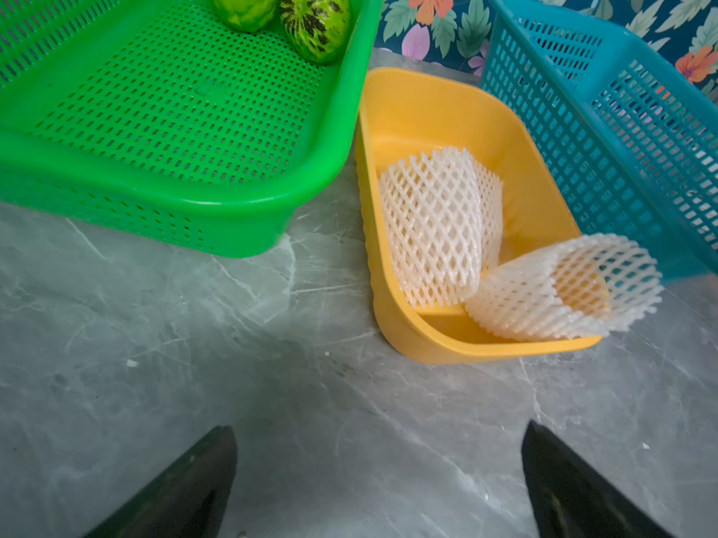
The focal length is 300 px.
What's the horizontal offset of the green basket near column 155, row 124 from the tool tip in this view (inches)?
7.3 in left
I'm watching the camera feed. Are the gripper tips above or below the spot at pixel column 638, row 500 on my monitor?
above
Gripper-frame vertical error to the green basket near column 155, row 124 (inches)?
3.1 in up
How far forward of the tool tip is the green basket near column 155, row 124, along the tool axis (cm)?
20.5 cm
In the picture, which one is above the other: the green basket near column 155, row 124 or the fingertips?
the green basket near column 155, row 124
